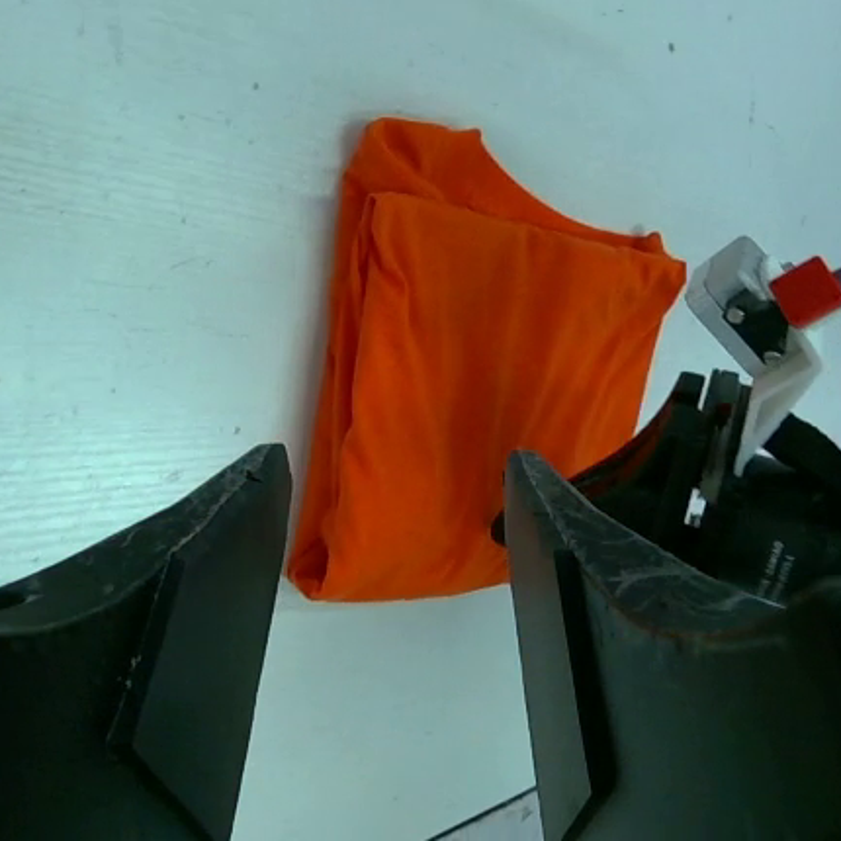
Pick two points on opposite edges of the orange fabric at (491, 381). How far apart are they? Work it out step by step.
Real size: about 20.3 cm
Edge pixels: (461, 591), (519, 186)
Size in pixels = sqrt((519 - 461)^2 + (591 - 186)^2) = 409 px
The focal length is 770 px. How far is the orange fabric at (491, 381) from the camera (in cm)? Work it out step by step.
Depth = focal length * real size / size in pixels = 770 * 20.3 / 409 = 38.2 cm
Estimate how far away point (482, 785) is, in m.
0.466
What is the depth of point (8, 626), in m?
0.060
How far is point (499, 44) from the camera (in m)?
0.382
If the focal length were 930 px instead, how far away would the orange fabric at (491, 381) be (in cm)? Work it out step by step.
Depth = focal length * real size / size in pixels = 930 * 20.3 / 409 = 46.2 cm
